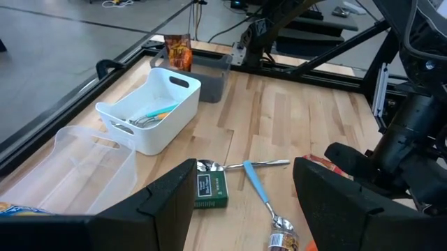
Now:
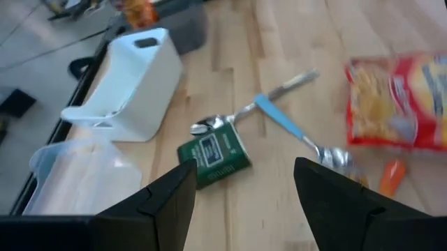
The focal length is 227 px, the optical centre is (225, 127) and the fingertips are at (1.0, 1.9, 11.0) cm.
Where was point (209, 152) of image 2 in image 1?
[202, 186]
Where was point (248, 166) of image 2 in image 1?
[224, 207]
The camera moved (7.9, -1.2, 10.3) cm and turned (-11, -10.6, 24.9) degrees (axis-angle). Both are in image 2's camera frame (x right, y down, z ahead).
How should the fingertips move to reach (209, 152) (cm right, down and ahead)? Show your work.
Match in image 1: (202, 186)
Lens distortion: small
Without the rotation = (202, 186) rotated by (11, 10.6, -24.9) degrees = (260, 138)
Disparity in x = 260 - 209 = 51 px
Pixels from centre = 260 - 225 = 35 px
Depth = (focal length * move right - pixels from centre * move ahead) / disparity = (227 * 7.9 - 35 * 10.3) / 51 = (1793.3 - 360.5) / 51 = 1432.8 / 51 = 28.1 cm
Right of the camera = (x - centre x) * depth / focal length = (209 - 225) * 28.1 / 227 = -2.0 cm
Down from the camera = (y - centre y) * depth / focal length = (152 - 127) * 28.1 / 227 = 3.1 cm
From the fingertips = (right, down, depth) - fingertips = (-2.0, 3.1, 28.1) - (1.0, 1.9, 11.0) = (-3.0, 1.2, 17.1) cm
Between the fingers? no
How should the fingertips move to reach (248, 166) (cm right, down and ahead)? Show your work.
Match in image 1: (224, 207)
Lens distortion: small
Without the rotation = (224, 207) rotated by (11, 10.6, -24.9) degrees = (289, 148)
Disparity in x = 289 - 248 = 41 px
Pixels from centre = 289 - 225 = 64 px
Depth = (focal length * move right - pixels from centre * move ahead) / disparity = (227 * 7.9 - 64 * 10.3) / 41 = (1793.3 - 659.2) / 41 = 1134.1 / 41 = 27.7 cm
Right of the camera = (x - centre x) * depth / focal length = (248 - 225) * 27.7 / 227 = 2.8 cm
Down from the camera = (y - centre y) * depth / focal length = (166 - 127) * 27.7 / 227 = 4.8 cm
From the fingertips = (right, down, depth) - fingertips = (2.8, 4.8, 27.7) - (1.0, 1.9, 11.0) = (1.8, 2.9, 16.7) cm
Between the fingers? no
